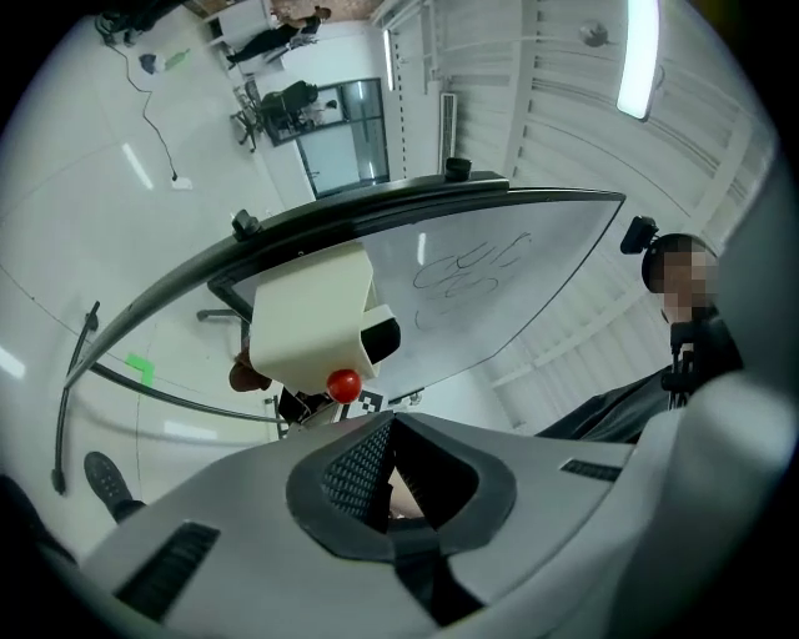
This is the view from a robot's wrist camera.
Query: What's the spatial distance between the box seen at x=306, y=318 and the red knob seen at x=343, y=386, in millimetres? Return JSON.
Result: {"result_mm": 64}
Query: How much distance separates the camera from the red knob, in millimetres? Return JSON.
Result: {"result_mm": 149}
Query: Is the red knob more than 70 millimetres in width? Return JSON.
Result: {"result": false}
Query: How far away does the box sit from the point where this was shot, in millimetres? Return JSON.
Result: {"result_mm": 127}
